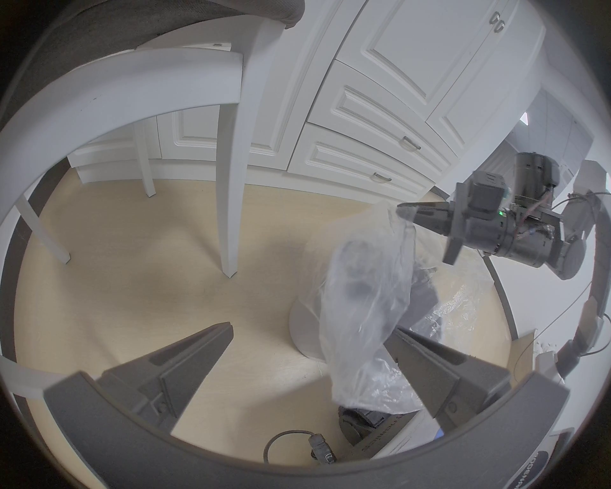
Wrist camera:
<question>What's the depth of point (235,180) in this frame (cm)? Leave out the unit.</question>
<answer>16.5</answer>
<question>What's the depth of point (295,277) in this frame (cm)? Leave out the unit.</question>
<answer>42.8</answer>
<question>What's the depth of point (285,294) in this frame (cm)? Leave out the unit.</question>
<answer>39.3</answer>
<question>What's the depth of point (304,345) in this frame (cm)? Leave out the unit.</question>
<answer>33.3</answer>
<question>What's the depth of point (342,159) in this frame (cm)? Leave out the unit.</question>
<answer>53.5</answer>
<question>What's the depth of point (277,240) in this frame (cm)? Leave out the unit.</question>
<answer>47.1</answer>
